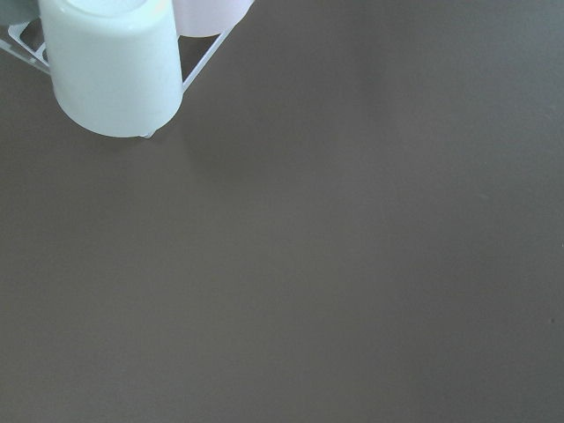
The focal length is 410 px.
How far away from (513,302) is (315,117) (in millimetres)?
247

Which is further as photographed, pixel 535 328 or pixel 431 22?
pixel 535 328

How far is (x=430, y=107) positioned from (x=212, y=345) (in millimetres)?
279

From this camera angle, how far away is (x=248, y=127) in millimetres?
343

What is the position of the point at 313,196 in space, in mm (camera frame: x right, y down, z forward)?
(26, -15, 352)

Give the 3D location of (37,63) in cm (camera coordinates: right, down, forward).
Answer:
(-16.6, -10.2, 27.6)

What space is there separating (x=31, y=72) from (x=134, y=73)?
0.17m

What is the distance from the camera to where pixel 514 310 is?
14.77 inches

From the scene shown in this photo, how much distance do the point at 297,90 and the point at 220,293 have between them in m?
0.18

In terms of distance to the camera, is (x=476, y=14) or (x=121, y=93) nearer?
(x=121, y=93)

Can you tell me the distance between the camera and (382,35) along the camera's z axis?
345 millimetres

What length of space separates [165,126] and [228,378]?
0.22 metres

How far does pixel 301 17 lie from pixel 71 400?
1.245ft

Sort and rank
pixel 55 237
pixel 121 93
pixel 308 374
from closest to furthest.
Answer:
pixel 121 93 < pixel 55 237 < pixel 308 374

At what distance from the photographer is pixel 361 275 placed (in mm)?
362

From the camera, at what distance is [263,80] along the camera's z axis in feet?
1.12

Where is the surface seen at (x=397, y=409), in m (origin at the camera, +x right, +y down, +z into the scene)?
(0.105, 0.179, 0.375)

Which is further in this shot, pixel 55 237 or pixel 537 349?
pixel 537 349

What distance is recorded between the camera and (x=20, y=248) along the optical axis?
33.8cm

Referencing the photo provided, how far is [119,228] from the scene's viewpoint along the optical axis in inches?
13.49

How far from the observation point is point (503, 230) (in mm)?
368

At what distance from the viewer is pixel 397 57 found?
0.35 meters

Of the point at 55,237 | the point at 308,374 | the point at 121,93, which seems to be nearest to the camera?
the point at 121,93
